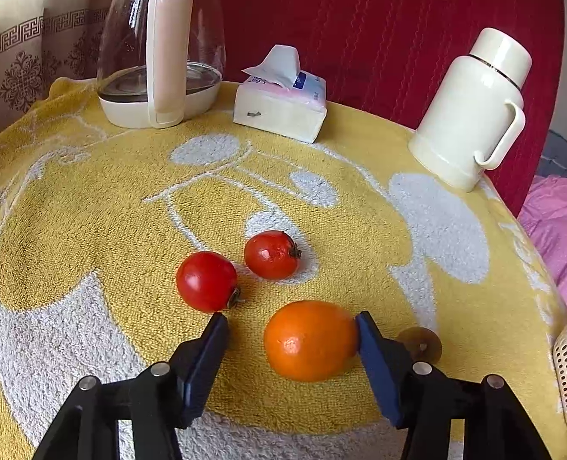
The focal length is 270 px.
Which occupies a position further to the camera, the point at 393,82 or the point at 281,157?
the point at 393,82

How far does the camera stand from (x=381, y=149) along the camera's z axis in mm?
312

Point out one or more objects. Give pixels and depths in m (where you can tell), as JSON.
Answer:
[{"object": "cream thermos", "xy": [472, 108], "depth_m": 0.245}, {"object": "orange", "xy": [310, 340], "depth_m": 0.096}, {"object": "tissue pack", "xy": [280, 103], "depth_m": 0.245}, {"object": "small brown kiwi", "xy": [421, 344], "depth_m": 0.113}, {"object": "glass kettle", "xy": [160, 47]}, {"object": "yellow terry towel", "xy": [79, 206], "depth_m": 0.143}]

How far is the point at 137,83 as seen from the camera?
0.202 metres

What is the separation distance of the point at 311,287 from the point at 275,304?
25 mm

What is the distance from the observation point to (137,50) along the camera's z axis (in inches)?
7.20

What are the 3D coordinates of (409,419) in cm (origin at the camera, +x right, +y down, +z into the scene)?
(3.6, 5.4, 5.5)

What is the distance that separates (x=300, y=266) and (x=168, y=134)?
18.0cm

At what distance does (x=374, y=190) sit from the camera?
232 millimetres

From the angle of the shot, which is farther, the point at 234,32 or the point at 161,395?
the point at 234,32

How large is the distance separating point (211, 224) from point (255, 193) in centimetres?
4.0

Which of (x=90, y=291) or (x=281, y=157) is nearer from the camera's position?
(x=90, y=291)

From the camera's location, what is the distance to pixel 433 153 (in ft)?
1.023

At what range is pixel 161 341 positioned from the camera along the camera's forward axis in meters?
0.108

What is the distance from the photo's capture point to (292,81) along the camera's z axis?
0.866 ft

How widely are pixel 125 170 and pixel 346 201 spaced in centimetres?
17.5

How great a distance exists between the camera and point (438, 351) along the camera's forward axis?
0.111m

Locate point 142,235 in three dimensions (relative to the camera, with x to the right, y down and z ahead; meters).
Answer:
(-0.085, 0.002, 0.145)
